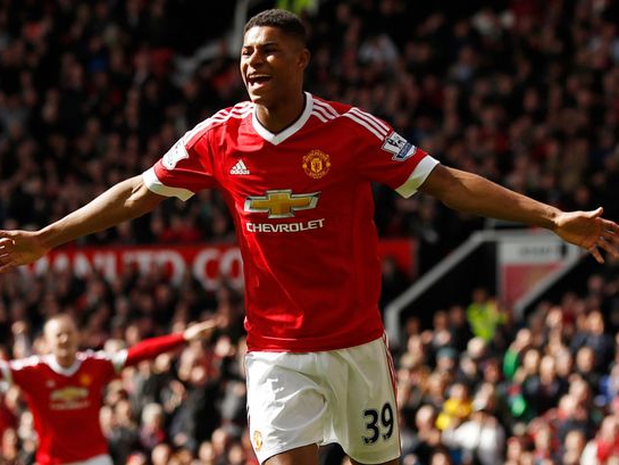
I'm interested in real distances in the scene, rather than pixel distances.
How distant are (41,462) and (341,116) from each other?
32.8ft

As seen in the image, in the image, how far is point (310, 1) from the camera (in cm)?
4116

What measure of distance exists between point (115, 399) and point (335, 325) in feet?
62.3

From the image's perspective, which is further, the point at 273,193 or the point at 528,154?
the point at 528,154

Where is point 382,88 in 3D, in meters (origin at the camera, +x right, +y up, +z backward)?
(1.03, 2.05, -41.82)

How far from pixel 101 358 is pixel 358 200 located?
9.77 metres

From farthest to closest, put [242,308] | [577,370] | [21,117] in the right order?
1. [21,117]
2. [242,308]
3. [577,370]

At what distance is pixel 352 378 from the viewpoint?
13.6m

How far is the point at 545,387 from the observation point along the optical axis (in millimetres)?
28477

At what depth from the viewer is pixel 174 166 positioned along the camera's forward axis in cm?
1362

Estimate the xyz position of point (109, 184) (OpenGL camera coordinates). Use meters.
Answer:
(-2.82, 0.67, -41.46)

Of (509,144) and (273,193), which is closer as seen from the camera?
(273,193)

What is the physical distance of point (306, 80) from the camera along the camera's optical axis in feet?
144

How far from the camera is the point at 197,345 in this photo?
105ft

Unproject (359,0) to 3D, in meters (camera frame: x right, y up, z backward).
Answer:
(0.78, 3.60, -45.72)

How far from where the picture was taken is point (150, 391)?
106 ft

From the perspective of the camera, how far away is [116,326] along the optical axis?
35742 mm

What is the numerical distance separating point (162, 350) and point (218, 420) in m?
8.77

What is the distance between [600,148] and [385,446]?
24798 millimetres

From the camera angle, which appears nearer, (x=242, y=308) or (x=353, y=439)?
(x=353, y=439)

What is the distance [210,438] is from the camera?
30840mm

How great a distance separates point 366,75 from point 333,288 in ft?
97.4

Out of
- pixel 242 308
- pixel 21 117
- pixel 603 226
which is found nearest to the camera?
pixel 603 226
